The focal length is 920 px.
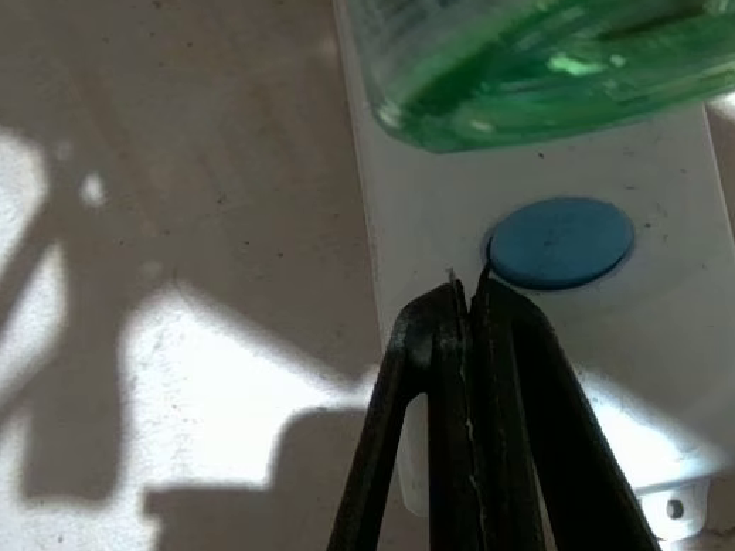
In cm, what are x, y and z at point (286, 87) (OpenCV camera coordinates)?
(-1.5, -3.6, 18.2)

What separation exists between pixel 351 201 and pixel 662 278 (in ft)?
0.204

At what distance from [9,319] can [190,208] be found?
3.9 cm

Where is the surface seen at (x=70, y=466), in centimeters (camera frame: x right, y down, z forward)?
(-5.4, 3.5, 16.8)

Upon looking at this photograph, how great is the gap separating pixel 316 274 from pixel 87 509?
60 millimetres

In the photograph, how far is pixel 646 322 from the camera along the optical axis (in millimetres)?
139

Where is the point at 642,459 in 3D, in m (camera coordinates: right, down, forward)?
(0.042, 0.028, 0.139)

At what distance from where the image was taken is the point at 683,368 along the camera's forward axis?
14.0cm

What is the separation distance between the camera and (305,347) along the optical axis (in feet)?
0.562

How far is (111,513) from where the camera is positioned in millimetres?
166

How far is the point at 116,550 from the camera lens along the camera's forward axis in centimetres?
16.4

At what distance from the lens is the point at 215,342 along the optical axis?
172mm

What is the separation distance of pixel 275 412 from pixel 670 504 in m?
0.072

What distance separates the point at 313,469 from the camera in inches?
6.54

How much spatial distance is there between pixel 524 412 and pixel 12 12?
137 mm

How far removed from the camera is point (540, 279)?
0.139m

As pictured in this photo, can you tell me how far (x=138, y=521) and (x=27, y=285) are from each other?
0.049 m

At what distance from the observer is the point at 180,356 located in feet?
0.562
